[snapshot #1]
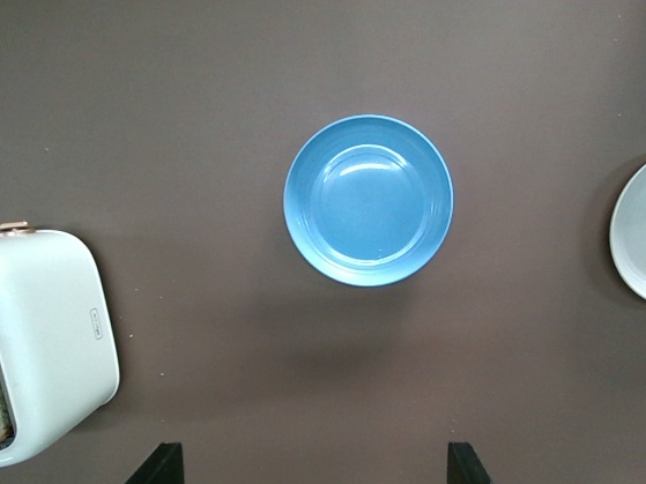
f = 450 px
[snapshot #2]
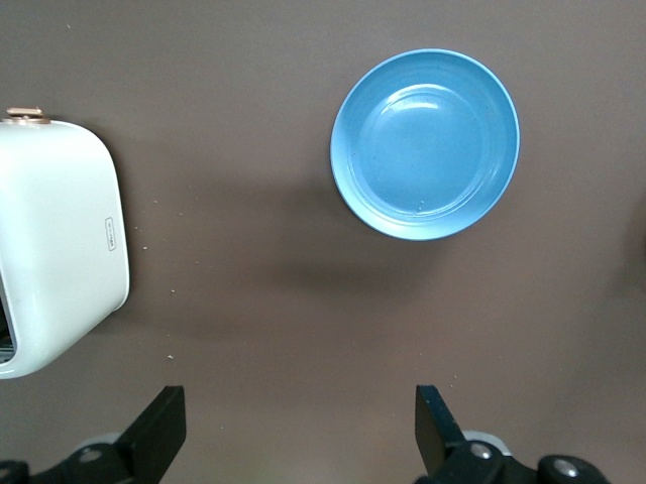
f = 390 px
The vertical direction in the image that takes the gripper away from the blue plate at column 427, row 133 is down.
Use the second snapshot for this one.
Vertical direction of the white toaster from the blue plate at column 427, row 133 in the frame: down
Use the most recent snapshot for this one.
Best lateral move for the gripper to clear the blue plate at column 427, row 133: left.
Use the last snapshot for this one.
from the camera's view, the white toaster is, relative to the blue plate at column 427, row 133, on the left.
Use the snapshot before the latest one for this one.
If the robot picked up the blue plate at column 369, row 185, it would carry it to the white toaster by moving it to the left in the frame.
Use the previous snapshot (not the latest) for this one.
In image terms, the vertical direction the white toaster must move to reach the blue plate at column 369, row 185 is up.
